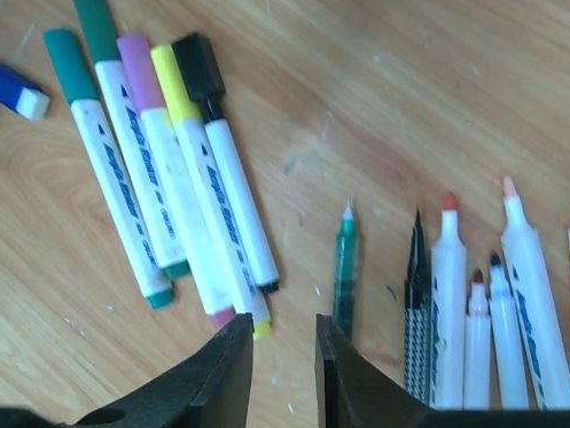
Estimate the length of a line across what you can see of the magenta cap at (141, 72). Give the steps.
True span ~ 3.1 cm
Endpoints: (130, 34), (152, 108)
Apparent span = sqrt((152 - 130)**2 + (108 - 34)**2) = 77 px
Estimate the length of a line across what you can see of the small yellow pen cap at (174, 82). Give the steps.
True span ~ 3.0 cm
Endpoints: (162, 45), (186, 119)
Apparent span = sqrt((186 - 162)**2 + (119 - 45)**2) = 78 px
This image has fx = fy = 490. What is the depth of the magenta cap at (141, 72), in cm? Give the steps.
Distance = focal length * true span / apparent span = 490 * 3.1 / 77 = 19.7 cm
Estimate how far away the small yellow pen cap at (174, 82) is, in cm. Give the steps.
Distance = focal length * true span / apparent span = 490 * 3.0 / 78 = 18.8 cm
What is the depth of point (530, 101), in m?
0.171
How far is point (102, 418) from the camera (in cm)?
7.3
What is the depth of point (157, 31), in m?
0.201
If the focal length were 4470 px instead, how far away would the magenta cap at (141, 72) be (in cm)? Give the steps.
Distance = focal length * true span / apparent span = 4470 * 3.1 / 77 = 180.0 cm
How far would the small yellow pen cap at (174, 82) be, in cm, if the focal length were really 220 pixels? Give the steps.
Distance = focal length * true span / apparent span = 220 * 3.0 / 78 = 8.5 cm
